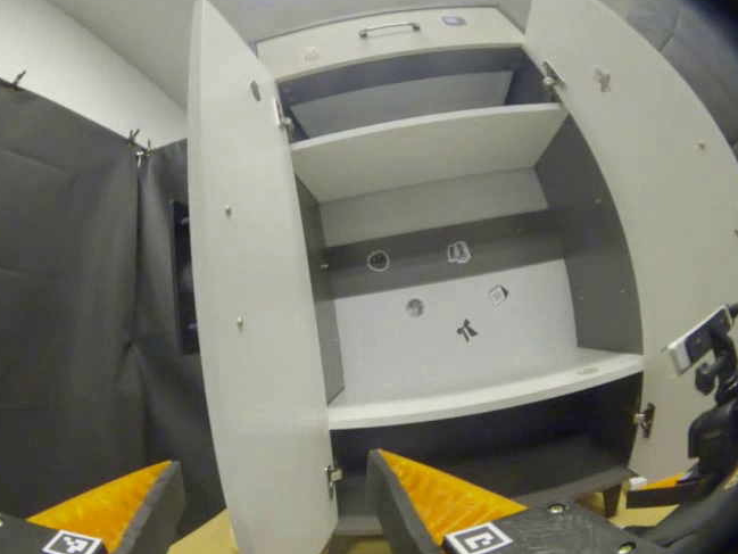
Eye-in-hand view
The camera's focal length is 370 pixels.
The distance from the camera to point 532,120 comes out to 51.8 centimetres.
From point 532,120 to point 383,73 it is 28.5 centimetres.
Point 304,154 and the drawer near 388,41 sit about 30.8 centimetres from each other.
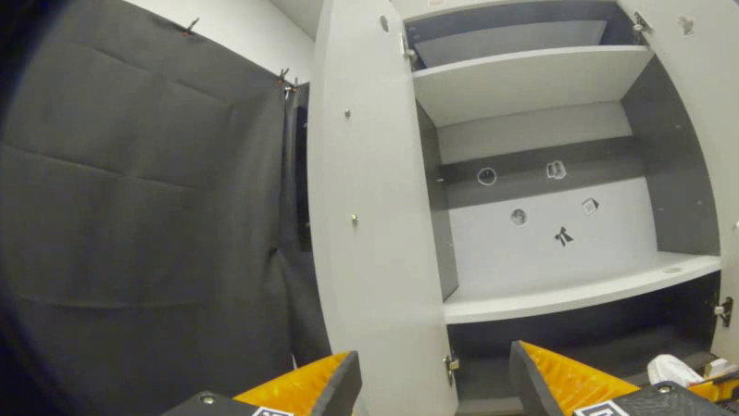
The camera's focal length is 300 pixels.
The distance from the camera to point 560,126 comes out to 54.7 centimetres.
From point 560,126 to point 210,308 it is 113.2 centimetres.
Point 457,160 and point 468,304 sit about 36.6 centimetres from each other.
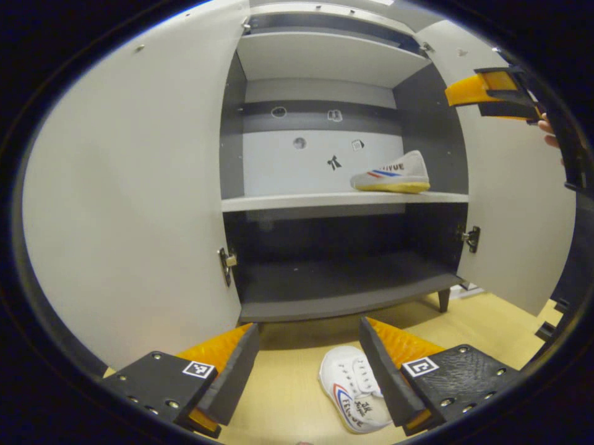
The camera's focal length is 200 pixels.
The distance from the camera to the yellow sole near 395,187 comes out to 26.6 centimetres.
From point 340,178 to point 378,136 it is 19.9 centimetres.
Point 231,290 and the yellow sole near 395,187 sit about 30.6 centimetres from each other.
